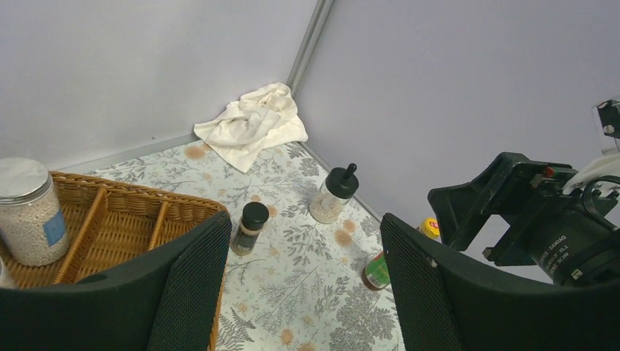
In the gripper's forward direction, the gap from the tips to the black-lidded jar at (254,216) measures eighteen centimetres.
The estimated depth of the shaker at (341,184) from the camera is fifty-nine centimetres.
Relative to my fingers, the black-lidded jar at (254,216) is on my left.
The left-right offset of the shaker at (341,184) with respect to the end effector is six centimetres right.
